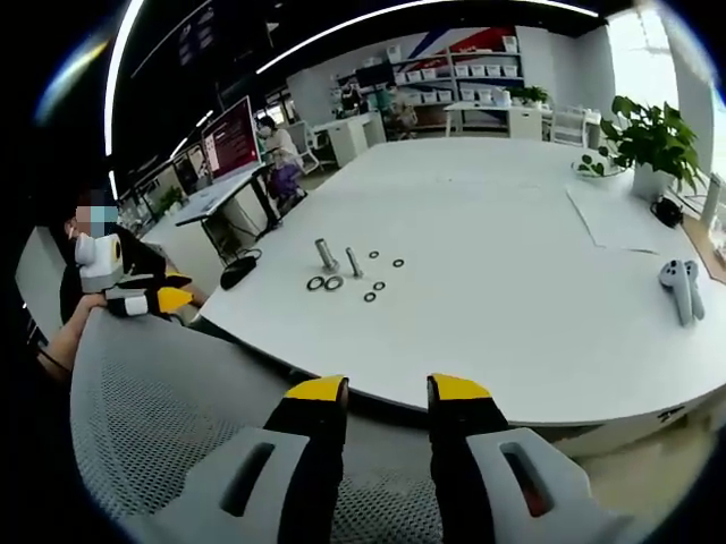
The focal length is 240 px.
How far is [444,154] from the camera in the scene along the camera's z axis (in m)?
0.805

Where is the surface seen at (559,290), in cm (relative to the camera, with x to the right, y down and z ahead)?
(26.8, 2.7, 27.8)

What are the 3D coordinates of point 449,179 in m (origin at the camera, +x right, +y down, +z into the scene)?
(0.203, -0.263, 0.622)

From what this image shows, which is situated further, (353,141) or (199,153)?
(199,153)

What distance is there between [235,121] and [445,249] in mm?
757

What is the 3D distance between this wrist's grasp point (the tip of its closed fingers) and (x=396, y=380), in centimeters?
14.9

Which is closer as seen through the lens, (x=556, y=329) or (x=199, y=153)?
(x=556, y=329)

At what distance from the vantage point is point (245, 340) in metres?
0.358

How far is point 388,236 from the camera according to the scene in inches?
18.79

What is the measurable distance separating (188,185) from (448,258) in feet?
16.818

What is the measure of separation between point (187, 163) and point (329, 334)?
5.436 m

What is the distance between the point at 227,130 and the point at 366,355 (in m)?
0.836

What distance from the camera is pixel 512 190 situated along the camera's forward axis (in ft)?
1.665

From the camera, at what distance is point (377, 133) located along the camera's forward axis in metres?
3.748

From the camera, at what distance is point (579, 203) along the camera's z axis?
41.1 centimetres

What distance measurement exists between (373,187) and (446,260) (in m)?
0.409

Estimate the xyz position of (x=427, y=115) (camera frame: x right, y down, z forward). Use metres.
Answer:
(1.012, -3.247, 4.092)

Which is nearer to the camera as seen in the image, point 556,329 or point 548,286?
point 556,329

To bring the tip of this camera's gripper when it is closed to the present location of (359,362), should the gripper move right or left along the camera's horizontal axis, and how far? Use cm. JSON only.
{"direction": "left", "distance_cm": 3.5}

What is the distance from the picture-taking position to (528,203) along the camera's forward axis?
1.488 feet

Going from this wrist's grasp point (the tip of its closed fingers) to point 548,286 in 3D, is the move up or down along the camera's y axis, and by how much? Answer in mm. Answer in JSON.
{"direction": "up", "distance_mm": 35}

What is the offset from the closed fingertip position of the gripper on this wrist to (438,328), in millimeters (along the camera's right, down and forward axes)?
(67, 17, 170)

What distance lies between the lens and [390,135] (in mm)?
3943

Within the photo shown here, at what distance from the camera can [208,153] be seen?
0.692 meters

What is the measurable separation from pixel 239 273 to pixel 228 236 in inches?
83.14

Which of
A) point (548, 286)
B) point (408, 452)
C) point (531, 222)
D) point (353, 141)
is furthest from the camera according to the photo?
point (353, 141)

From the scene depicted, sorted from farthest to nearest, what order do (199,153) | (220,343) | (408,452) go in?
(199,153) → (220,343) → (408,452)
